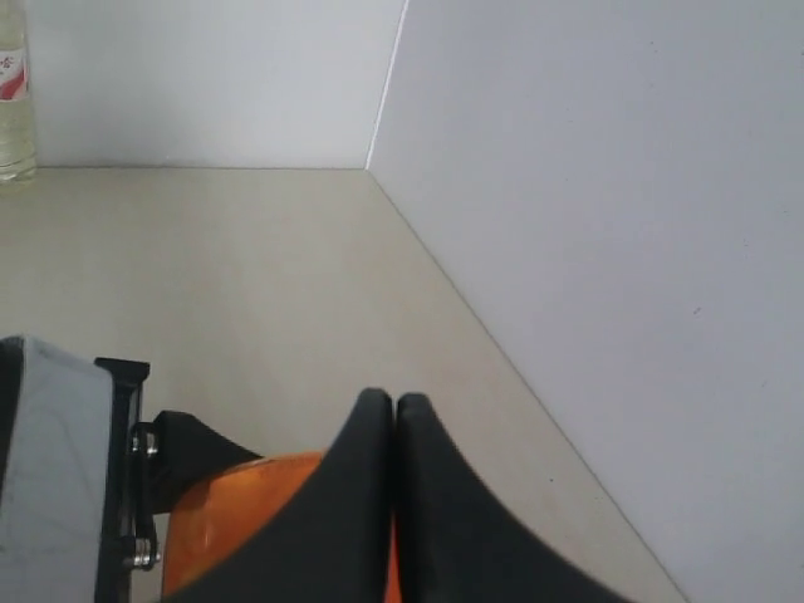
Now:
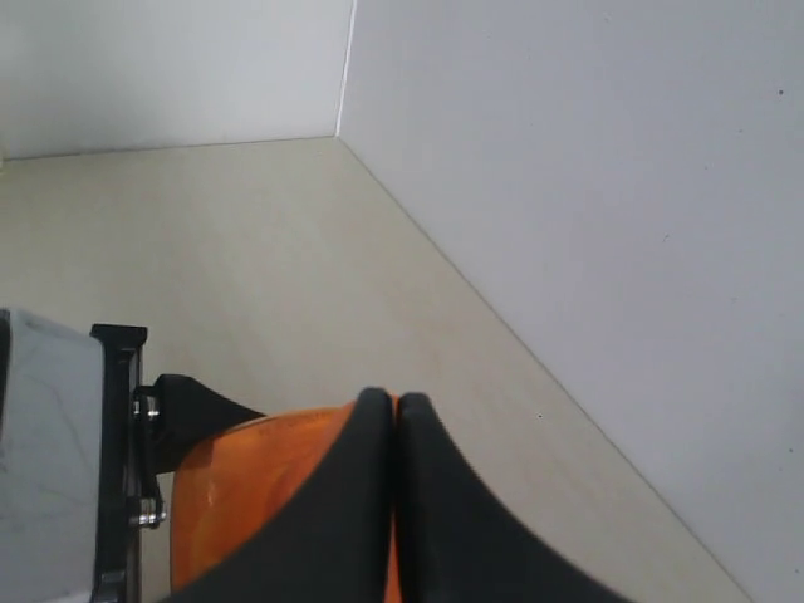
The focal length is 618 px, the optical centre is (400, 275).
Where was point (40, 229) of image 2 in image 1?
[64, 238]
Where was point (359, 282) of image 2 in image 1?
[375, 319]
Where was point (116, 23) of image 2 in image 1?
[161, 43]
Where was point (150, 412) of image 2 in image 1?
[148, 450]
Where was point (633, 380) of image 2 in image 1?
[650, 450]
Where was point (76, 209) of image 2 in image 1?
[101, 221]
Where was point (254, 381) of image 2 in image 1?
[259, 413]
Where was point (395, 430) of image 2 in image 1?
on the gripper
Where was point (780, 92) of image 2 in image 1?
out of view
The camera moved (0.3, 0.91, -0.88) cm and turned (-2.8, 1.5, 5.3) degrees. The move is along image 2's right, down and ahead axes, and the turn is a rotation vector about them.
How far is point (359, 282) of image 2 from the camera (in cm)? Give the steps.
Match in image 1: (375, 319)
Lens distortion: small
With the camera's turn undone = (375, 319) rotated by (2.8, -1.5, -5.3) degrees = (362, 292)
Disparity in y = 292 - 282 = 10 px
Pixels from centre = 292 - 275 = 17 px
Depth = (focal length * move down - pixels from centre * move ahead) / disparity = (618 * 0.91 - 17 * (-0.88)) / 10 = (562.38 - (-14.96)) / 10 = 577.34 / 10 = 57.7 cm
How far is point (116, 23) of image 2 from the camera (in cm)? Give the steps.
Match in image 1: (161, 43)
Lens distortion: small
With the camera's turn undone = (161, 43) rotated by (2.8, -1.5, -5.3) degrees = (115, 30)
Disparity in y = 30 - 23 = 7 px, too small to triangulate
Depth by eye: about 61.0 cm
